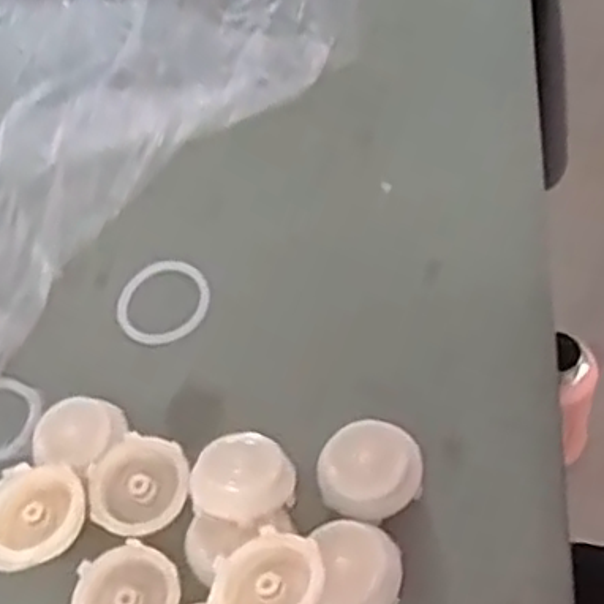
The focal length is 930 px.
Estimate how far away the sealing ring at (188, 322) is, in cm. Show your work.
Edge pixels: (115, 303), (210, 303)
Actual size ≈ 5.8 cm
Size in the image = 210 - 115 = 95 px
Distance from the camera = focal length × actual size / size in the image = 930 × 5.8 / 95 = 56.8 cm
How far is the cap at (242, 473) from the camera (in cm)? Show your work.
Edge pixels: (189, 479), (296, 478)
Actual size ≈ 5.5 cm
Size in the image = √((296 - 189)² + (479 - 478)²) = 107 px
Distance from the camera = focal length × actual size / size in the image = 930 × 5.5 / 107 = 47.8 cm
